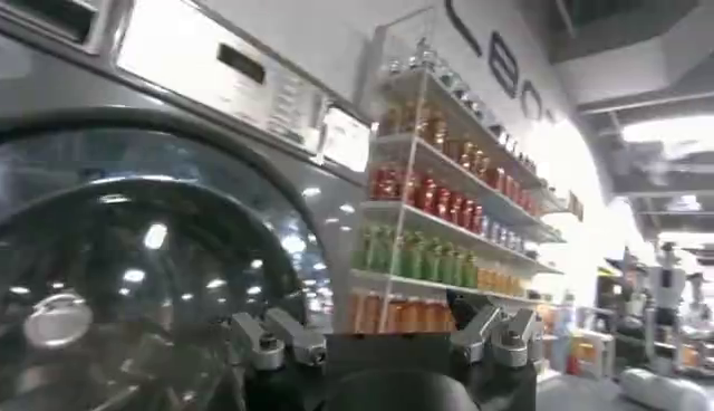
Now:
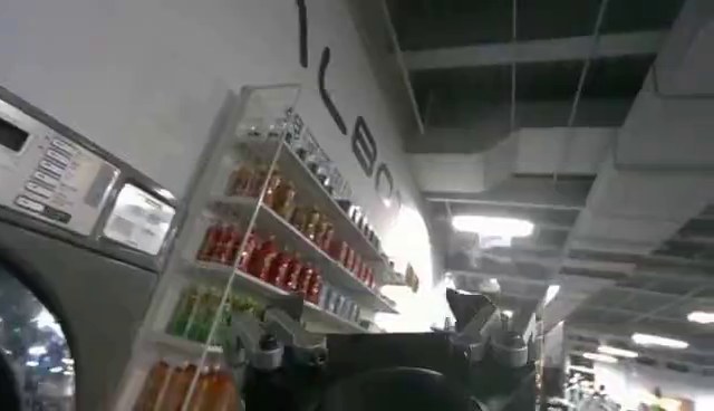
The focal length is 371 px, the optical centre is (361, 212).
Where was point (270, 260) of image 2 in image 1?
[432, 195]
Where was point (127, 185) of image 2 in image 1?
[332, 109]
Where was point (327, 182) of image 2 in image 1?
[475, 108]
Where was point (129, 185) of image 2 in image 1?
[334, 109]
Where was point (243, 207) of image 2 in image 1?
[400, 144]
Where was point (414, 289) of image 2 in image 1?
[579, 217]
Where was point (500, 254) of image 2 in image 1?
[700, 162]
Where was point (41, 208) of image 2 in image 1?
[285, 132]
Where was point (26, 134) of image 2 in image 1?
[265, 70]
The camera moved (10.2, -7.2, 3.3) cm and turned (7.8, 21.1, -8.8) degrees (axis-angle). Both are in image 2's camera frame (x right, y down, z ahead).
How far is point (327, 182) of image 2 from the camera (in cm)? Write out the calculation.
Same point in image 1: (475, 108)
Lens distortion: small
Without the rotation = (475, 108) rotated by (-7.8, -21.1, 8.8) degrees = (344, 172)
Parallax in x = 344 - 327 = 17 px
Pixels from centre = 344 - 361 = -17 px
Depth = (focal length × move right - pixels from centre × move ahead) / parallax = (371 × 10.2 - (-17) × 3.3) / 17 = (3784.2 - (-56.1)) / 17 = 3840.3 / 17 = 225.9 cm
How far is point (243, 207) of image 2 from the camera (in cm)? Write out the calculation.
Same point in image 1: (400, 144)
Lens distortion: small
Without the rotation = (400, 144) rotated by (-7.8, -21.1, 8.8) degrees = (268, 191)
Parallax in x = 268 - 243 = 25 px
Pixels from centre = 268 - 361 = -93 px
Depth = (focal length × move right - pixels from centre × move ahead) / parallax = (371 × 10.2 - (-93) × 3.3) / 25 = (3784.2 - (-306.9)) / 25 = 4091.1 / 25 = 163.6 cm
